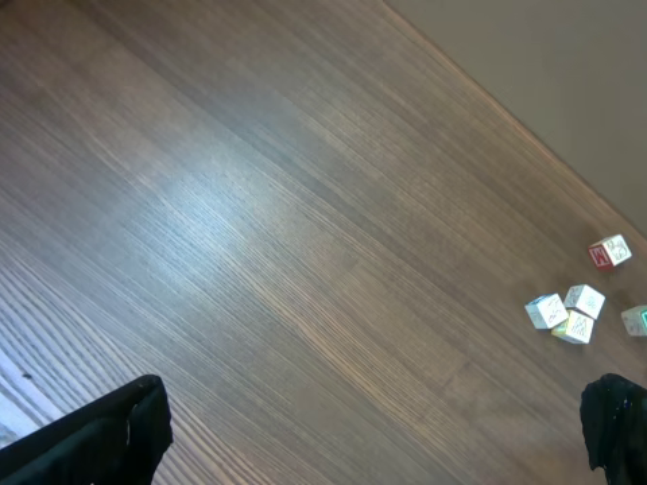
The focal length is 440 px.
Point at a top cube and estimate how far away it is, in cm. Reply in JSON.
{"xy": [608, 251], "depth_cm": 52.6}
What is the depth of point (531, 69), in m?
0.515
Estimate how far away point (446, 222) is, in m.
0.522
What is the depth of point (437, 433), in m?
0.465
